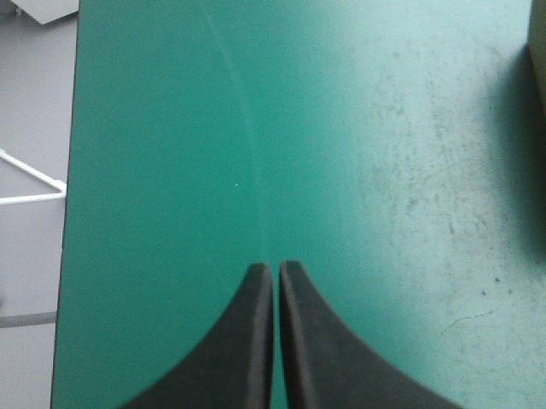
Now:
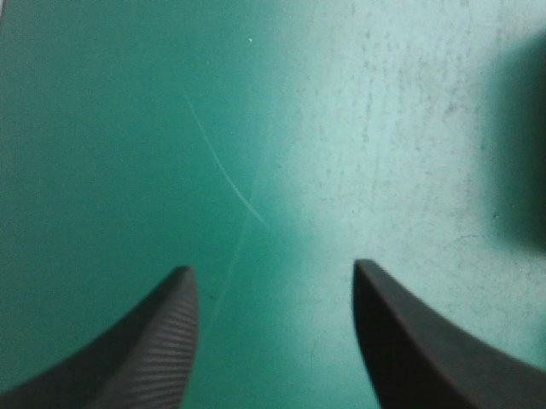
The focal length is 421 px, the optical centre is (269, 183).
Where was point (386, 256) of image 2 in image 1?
[384, 351]
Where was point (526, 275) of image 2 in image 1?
[531, 349]
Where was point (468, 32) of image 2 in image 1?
[410, 138]
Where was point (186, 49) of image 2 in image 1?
[193, 204]
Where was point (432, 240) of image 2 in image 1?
[425, 328]
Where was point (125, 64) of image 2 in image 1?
[152, 225]
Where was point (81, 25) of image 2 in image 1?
[121, 204]
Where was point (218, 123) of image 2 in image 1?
[223, 255]
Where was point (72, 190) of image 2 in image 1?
[123, 332]
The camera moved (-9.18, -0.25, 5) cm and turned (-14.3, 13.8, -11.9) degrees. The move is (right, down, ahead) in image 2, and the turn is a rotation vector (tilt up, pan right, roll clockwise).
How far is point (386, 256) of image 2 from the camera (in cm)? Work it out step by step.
In image 1: (384, 351)
Lens distortion: small
With the camera's turn undone = (384, 351) rotated by (14.3, -13.8, 11.9) degrees = (253, 243)
Parallax in x = 253 − 386 = -133 px
Pixels from centre = 253 − 269 = -16 px
Depth = (focal length × move right − pixels from centre × move ahead) ÷ parallax = (421 × (-9.18) − (-16) × 5) ÷ (-133) = (-3864.78 − (-80)) ÷ (-133) = -3784.78 ÷ (-133) = 28.5 cm
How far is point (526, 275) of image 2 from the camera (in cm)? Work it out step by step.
In image 1: (531, 349)
Lens distortion: small
With the camera's turn undone = (531, 349) rotated by (14.3, -13.8, 11.9) degrees = (372, 259)
Parallax in x = 372 − 526 = -154 px
Pixels from centre = 372 − 269 = 103 px
Depth = (focal length × move right − pixels from centre × move ahead) ÷ parallax = (421 × (-9.18) − 103 × 5) ÷ (-154) = (-3864.78 − 515) ÷ (-154) = -4379.78 ÷ (-154) = 28.4 cm
